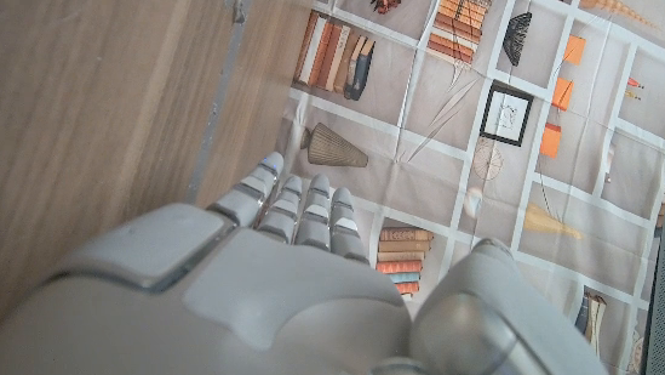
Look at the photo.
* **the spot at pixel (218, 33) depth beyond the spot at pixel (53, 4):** 11.4 cm
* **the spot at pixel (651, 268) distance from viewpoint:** 55.2 cm
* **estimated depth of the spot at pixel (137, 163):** 16.6 cm
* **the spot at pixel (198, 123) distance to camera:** 22.1 cm
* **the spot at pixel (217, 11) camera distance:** 20.8 cm
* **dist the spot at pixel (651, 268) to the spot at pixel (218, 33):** 90.3 cm
